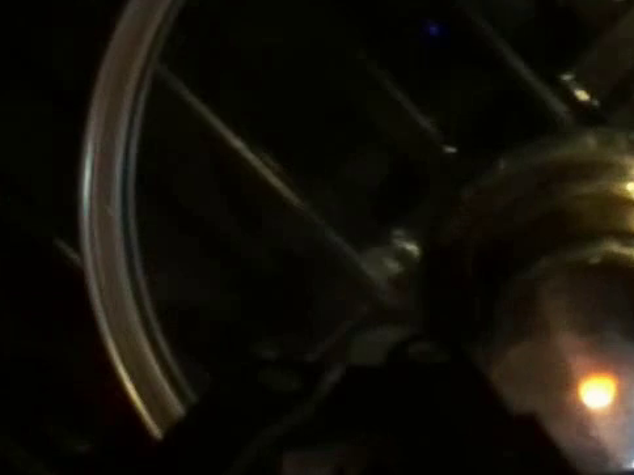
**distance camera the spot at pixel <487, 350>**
roughly 0.152 metres

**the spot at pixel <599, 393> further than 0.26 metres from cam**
no

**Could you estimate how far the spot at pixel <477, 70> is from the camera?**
roughly 0.264 metres

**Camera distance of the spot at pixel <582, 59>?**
roughly 0.263 metres

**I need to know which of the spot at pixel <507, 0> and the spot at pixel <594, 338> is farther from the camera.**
the spot at pixel <507, 0>

